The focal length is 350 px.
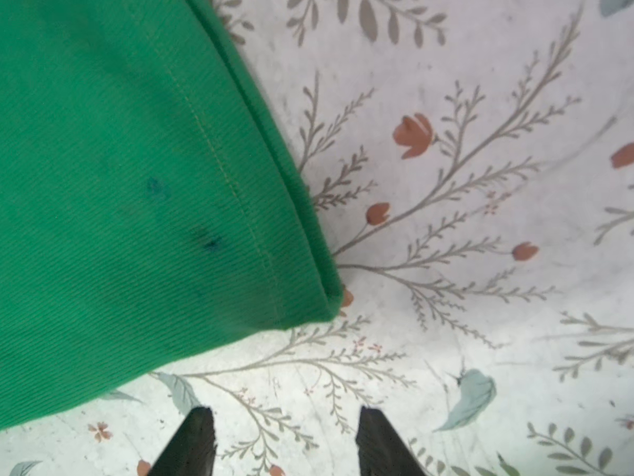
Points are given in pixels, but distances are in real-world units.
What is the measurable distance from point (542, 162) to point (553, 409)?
0.082 m

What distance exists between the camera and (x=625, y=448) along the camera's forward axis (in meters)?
0.135

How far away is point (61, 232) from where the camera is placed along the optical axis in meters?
0.118

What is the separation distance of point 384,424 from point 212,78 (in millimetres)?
101

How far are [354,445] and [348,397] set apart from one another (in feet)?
0.069

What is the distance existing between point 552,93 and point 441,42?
34 mm

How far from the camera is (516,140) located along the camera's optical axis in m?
0.109

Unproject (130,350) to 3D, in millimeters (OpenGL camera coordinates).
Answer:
(-72, -41, -131)

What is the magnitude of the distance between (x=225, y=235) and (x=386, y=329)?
6.4cm

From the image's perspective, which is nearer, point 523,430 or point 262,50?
point 262,50

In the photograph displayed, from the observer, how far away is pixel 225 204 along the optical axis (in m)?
0.114

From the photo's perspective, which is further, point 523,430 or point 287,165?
point 523,430

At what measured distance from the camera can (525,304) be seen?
0.123 meters

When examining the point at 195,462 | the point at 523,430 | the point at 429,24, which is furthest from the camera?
the point at 523,430

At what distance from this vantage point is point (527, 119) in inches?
4.24

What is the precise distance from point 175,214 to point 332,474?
11.6 cm

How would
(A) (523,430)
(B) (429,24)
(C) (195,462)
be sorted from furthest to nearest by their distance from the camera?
(A) (523,430), (B) (429,24), (C) (195,462)

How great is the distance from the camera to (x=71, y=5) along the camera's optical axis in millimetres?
100

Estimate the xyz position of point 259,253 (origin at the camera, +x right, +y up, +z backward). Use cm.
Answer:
(-2.0, -0.5, -11.7)

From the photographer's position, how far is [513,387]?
13.1cm

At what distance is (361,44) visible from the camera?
0.343 feet

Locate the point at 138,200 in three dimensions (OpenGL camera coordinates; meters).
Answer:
(-0.061, 0.012, -0.115)

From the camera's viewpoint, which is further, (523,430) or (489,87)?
(523,430)
